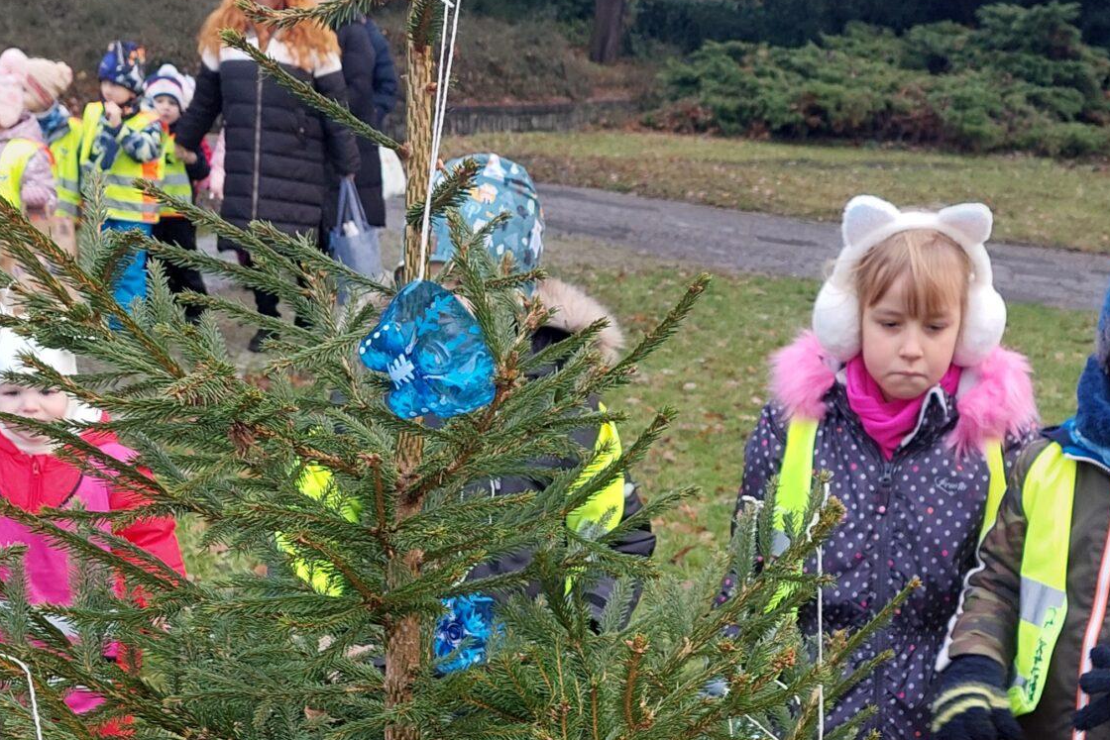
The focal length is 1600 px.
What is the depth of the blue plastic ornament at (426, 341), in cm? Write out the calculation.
Edge pixels: (406, 284), (483, 406)
Actual size: about 14.1 cm
Size in the image = sqrt((483 - 406)^2 + (406 - 284)^2) = 144 px
Depth = focal length * actual size / size in the image = 1600 * 14.1 / 144 = 156.7 cm
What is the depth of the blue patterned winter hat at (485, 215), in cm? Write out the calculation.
Edge pixels: (494, 153), (494, 261)
Actual size: about 17.4 cm
Size in the image = 261 - 153 = 108 px
Depth = focal length * actual size / size in the image = 1600 * 17.4 / 108 = 257.8 cm
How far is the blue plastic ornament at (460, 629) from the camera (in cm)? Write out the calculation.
Edge pixels: (464, 593), (464, 669)
Actual size: about 9.6 cm
Size in the image = 669 - 593 = 76 px
Depth = focal length * actual size / size in the image = 1600 * 9.6 / 76 = 202.1 cm
